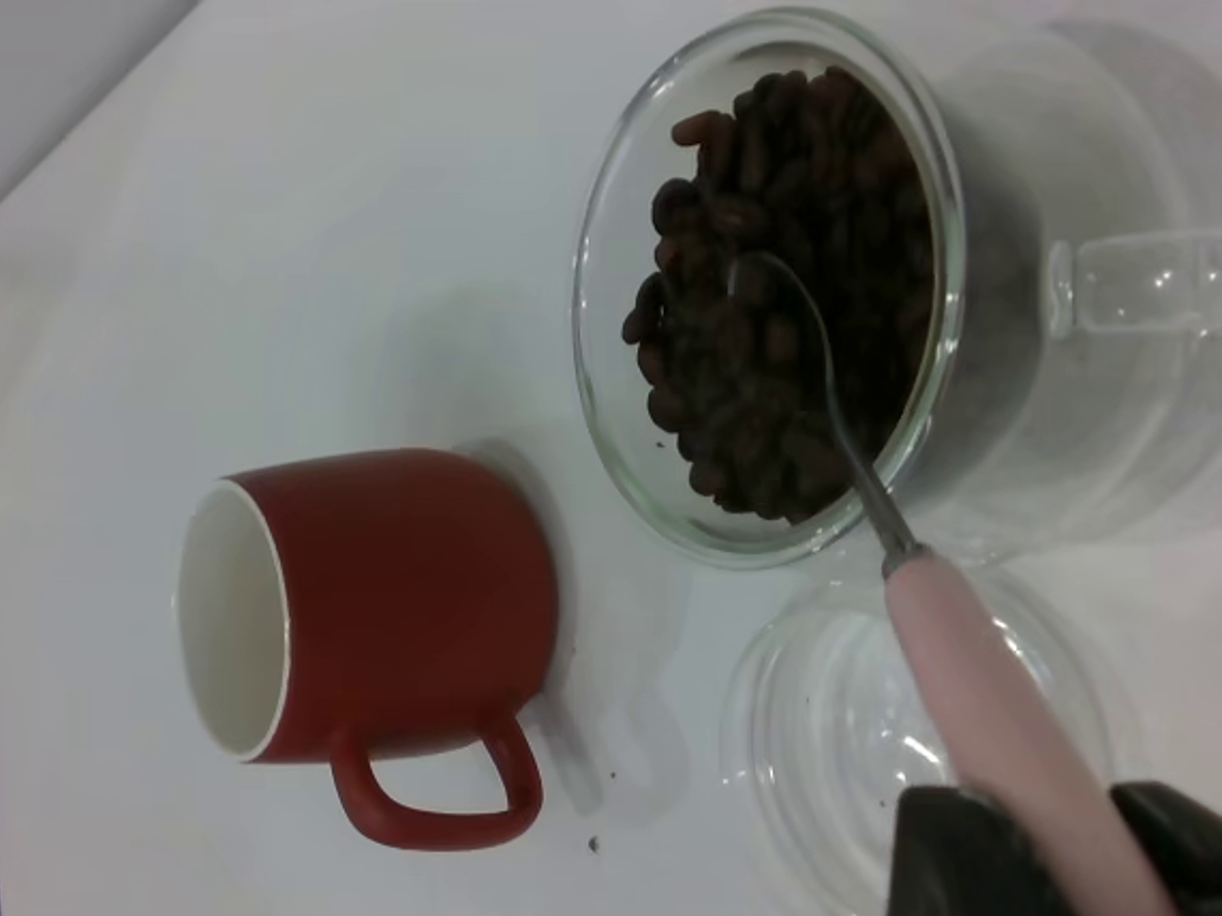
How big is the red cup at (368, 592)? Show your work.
True size ≈ 10.7 cm
Opposite edges: (368, 454), (368, 835)
Apparent size = 835 - 454 = 381 px
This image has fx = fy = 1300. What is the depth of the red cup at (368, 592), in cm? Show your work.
Distance from the camera = focal length * true size / apparent size = 1300 * 10.7 / 381 = 36.5 cm
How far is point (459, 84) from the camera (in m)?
0.418
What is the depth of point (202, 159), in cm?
57.9
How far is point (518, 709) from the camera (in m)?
0.390
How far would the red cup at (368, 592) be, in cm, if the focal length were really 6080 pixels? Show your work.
Distance from the camera = focal length * true size / apparent size = 6080 * 10.7 / 381 = 170.8 cm
